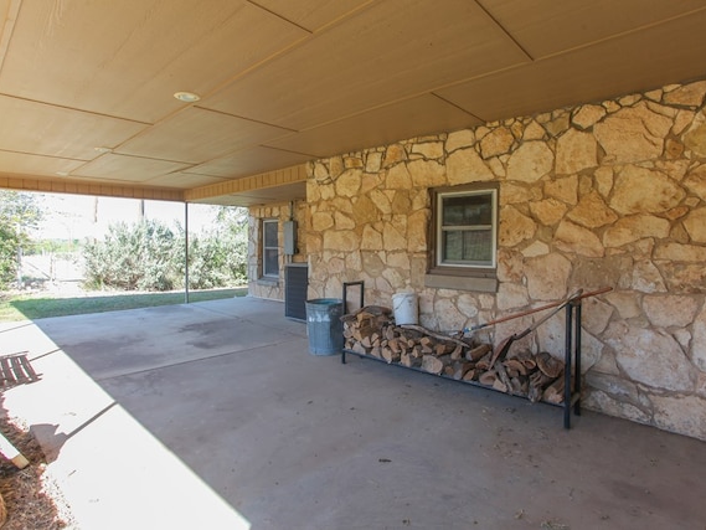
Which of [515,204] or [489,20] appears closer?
[489,20]

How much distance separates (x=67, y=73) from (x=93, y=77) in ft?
0.48

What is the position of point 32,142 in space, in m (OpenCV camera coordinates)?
(-3.43, -1.32, 4.39)

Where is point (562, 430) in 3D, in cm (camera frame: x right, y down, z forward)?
(151, 119, 295)

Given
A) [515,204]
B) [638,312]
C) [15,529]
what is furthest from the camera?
[515,204]

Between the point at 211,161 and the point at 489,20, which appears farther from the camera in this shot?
the point at 211,161

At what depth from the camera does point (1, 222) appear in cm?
1027

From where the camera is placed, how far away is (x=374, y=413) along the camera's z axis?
10.6 feet

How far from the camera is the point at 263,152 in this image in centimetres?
494

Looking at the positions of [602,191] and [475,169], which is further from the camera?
[475,169]

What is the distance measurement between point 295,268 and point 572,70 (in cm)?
551

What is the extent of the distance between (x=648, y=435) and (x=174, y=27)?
3891 mm

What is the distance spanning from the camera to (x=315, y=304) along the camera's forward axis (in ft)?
15.9

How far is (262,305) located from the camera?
8841mm

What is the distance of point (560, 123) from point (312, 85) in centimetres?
203

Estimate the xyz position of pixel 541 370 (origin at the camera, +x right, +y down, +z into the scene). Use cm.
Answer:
(145, 81, 315)

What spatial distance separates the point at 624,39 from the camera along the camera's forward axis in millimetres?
2190

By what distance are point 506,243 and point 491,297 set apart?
51 cm

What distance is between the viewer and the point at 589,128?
319 centimetres

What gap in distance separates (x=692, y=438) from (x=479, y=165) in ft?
8.58

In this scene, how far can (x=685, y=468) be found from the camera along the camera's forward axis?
8.05 feet

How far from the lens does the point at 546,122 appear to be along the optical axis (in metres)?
3.42

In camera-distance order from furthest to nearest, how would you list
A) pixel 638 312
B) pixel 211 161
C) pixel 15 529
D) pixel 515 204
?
pixel 211 161 → pixel 515 204 → pixel 638 312 → pixel 15 529
